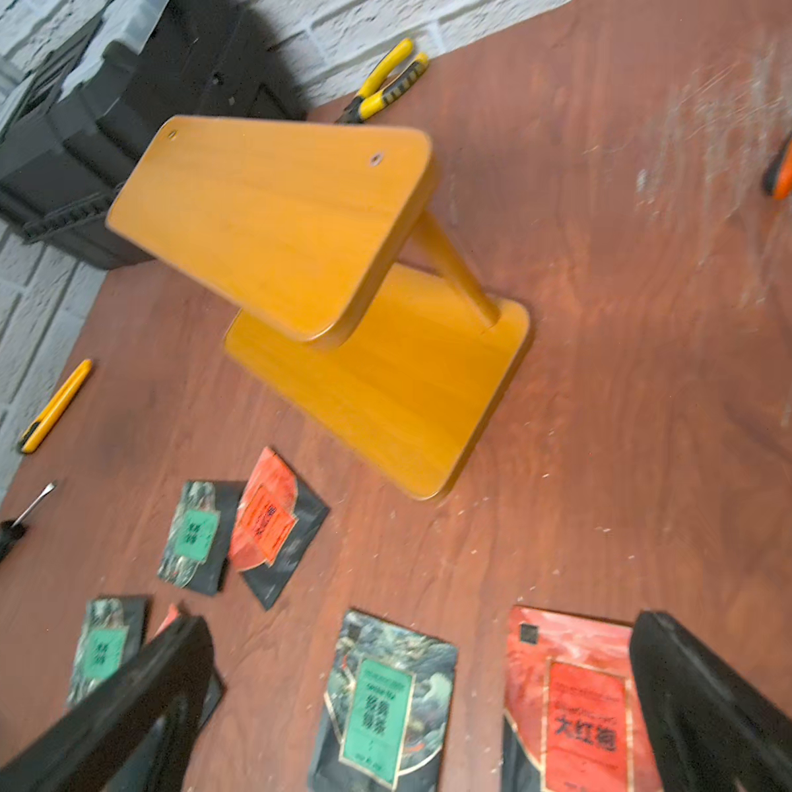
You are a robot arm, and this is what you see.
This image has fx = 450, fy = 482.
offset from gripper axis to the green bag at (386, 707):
2.1 cm left and 17.7 cm down
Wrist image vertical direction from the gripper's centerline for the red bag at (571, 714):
Down
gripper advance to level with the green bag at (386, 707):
8.8 cm
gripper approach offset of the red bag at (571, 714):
6.2 cm
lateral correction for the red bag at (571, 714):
7.0 cm right
